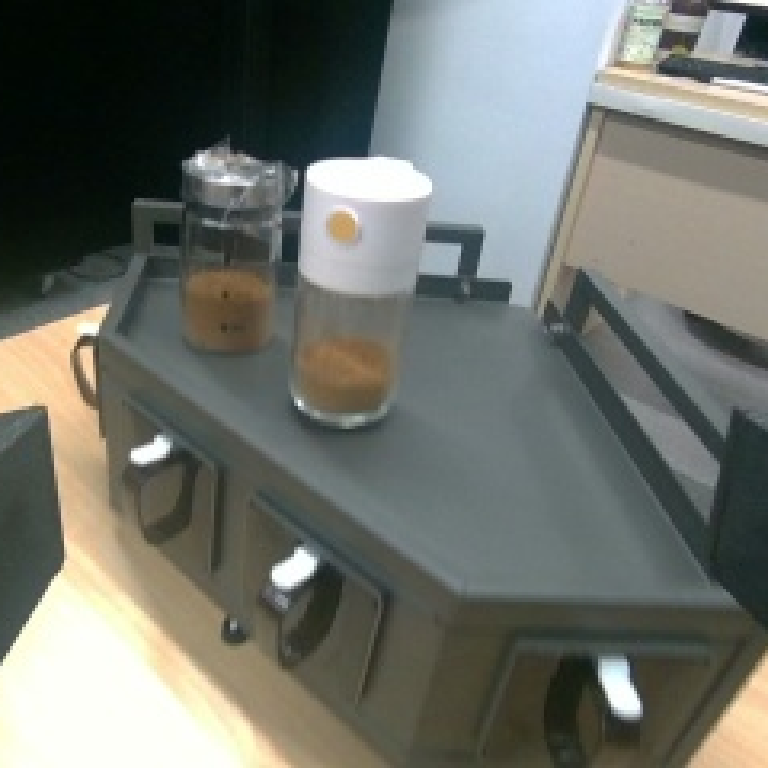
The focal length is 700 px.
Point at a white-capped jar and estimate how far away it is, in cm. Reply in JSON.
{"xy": [366, 193], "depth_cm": 30.8}
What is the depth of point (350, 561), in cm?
29.7
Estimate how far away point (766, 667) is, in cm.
43.1
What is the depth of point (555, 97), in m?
1.66
